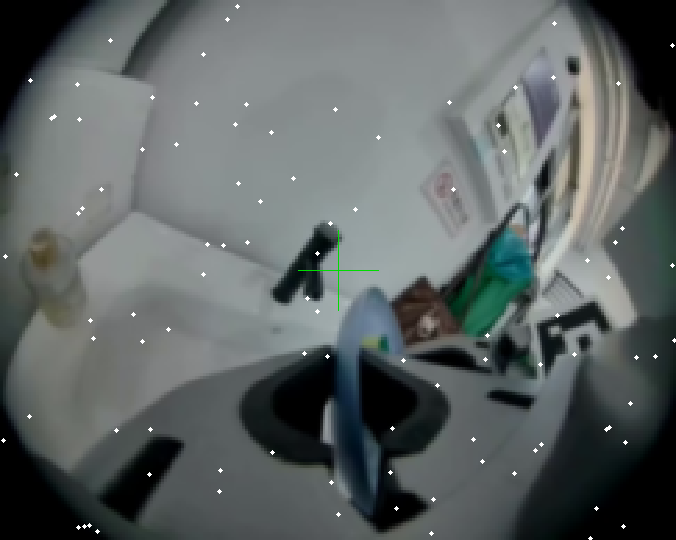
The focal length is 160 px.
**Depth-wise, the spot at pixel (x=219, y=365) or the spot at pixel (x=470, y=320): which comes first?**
The spot at pixel (x=219, y=365) is the nearer one.

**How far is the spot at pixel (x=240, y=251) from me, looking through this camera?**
Maybe 33 cm.

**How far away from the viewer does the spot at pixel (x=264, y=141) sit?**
It's about 22 cm away.

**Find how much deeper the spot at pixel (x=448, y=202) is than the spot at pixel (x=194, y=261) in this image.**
The gap is 16 cm.

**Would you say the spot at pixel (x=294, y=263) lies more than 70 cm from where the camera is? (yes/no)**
No

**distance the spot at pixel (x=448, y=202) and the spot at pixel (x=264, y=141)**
The distance is about 48 cm.

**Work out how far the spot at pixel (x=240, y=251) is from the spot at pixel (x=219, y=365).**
Just about 24 cm.

